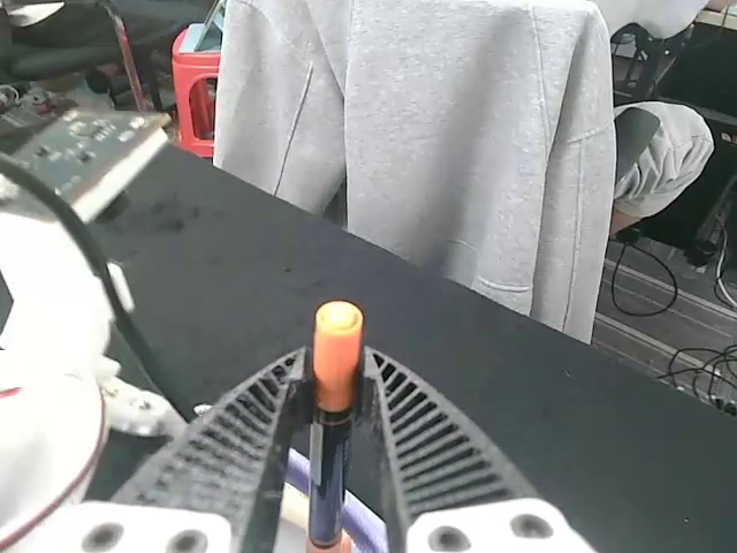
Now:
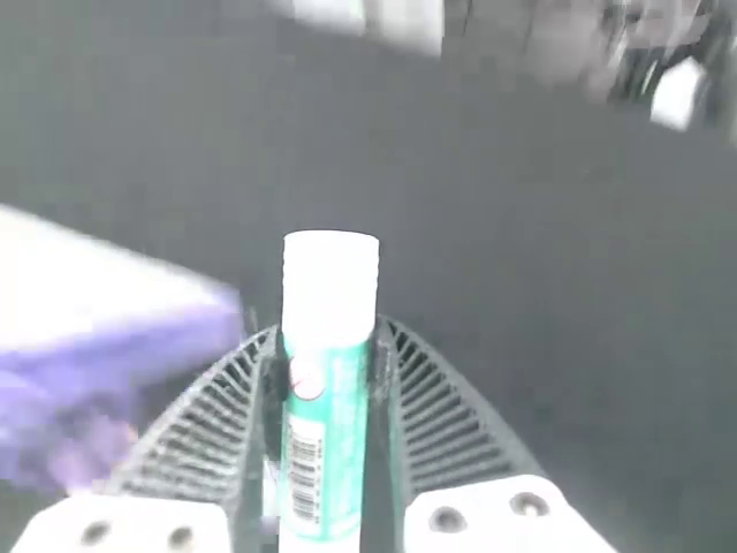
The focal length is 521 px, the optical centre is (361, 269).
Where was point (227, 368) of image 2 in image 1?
on the gripper
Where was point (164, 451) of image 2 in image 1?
on the gripper
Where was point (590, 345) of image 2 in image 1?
out of view
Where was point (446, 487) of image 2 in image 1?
on the gripper
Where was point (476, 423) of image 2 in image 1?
on the gripper
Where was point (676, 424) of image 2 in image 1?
out of view
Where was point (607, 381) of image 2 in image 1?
out of view
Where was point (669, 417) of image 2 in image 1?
out of view
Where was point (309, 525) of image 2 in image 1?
out of view
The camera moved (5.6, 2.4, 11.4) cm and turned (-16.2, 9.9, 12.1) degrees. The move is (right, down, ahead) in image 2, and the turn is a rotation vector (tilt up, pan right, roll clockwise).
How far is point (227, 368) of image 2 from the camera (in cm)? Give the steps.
Match in image 1: it moves with the camera, so can't triangulate
Estimated depth ≈ 11.2 cm
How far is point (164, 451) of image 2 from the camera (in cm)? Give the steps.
Match in image 1: it moves with the camera, so can't triangulate
Estimated depth ≈ 8.8 cm
